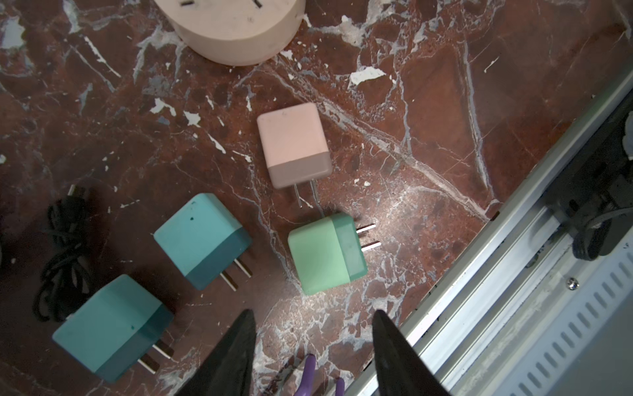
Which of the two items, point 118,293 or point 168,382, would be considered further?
point 168,382

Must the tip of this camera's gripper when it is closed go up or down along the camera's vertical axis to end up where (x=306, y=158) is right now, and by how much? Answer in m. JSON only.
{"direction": "up", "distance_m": 0.074}

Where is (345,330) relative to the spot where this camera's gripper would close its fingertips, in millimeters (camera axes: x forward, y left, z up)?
(82, -25, -48)

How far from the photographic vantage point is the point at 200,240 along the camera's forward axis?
138mm

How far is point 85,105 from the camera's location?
0.504 feet

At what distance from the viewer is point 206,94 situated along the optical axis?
16.1 cm

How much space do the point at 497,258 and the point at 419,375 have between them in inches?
6.89

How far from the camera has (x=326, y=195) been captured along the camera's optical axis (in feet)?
0.563

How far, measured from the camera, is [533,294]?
189 mm

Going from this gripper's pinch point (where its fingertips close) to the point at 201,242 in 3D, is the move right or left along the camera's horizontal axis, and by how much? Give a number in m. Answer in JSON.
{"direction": "left", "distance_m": 0.070}

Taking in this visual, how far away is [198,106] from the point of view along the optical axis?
0.161 meters

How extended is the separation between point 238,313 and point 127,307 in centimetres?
6.8

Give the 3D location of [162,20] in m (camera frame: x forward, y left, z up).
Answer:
(0.157, 0.108, 0.116)

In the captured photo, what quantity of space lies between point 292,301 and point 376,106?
6.14 inches

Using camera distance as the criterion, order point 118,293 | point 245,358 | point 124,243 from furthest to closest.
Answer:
point 124,243, point 118,293, point 245,358

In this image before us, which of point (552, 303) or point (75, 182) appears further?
point (552, 303)

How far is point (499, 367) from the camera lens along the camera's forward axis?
0.609 feet

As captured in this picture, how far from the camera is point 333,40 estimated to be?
0.169 meters

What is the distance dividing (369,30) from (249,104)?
0.350ft

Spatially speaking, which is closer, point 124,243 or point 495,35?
point 124,243

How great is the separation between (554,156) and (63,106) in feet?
1.243

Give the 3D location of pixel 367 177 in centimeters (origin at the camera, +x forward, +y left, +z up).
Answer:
(17.4, -4.1, 1.4)

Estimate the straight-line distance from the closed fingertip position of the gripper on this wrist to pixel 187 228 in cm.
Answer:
9.5

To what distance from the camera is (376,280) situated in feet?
0.581

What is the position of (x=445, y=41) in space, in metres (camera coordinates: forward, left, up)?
(0.177, -0.104, 0.116)

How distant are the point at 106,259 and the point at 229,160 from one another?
0.357 ft

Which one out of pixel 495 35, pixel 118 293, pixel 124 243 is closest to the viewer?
pixel 118 293
